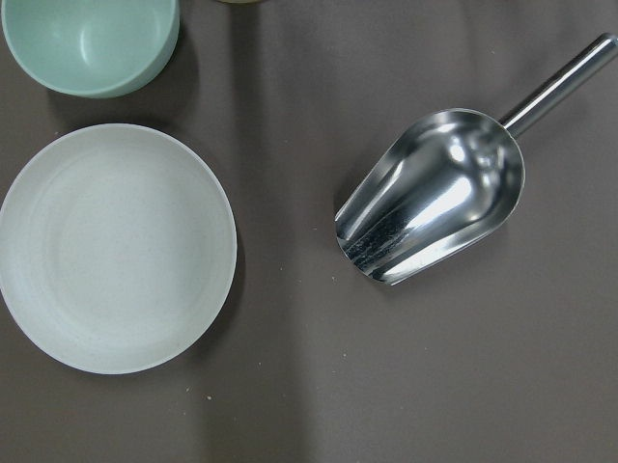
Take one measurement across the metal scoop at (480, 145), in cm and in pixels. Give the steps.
Actual size ~ 8.0 cm
Edges: (461, 109), (513, 207)
Size in the image = sqrt((513 - 461)**2 + (207 - 109)**2) = 111 px
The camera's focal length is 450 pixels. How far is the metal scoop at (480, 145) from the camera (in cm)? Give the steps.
Distance from the camera = focal length * actual size / size in the image = 450 * 8.0 / 111 = 32.4 cm
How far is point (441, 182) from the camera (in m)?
0.335
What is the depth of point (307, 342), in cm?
36.5
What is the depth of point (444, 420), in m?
0.355
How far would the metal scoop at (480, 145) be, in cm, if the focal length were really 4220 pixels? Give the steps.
Distance from the camera = focal length * actual size / size in the image = 4220 * 8.0 / 111 = 304.1 cm
